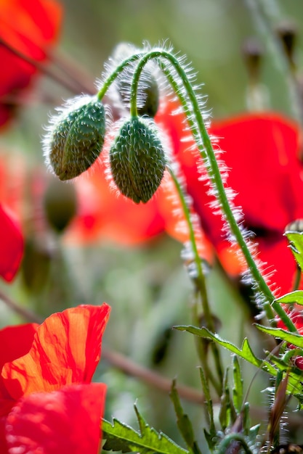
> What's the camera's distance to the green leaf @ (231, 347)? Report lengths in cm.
25.6 cm
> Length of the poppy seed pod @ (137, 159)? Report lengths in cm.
2.0 cm
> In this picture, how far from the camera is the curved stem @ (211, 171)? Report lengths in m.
0.275 m
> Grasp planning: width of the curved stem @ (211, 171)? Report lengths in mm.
2 mm
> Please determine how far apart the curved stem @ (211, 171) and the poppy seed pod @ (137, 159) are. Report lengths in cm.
2.3 cm
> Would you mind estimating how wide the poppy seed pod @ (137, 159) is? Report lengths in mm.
13 mm
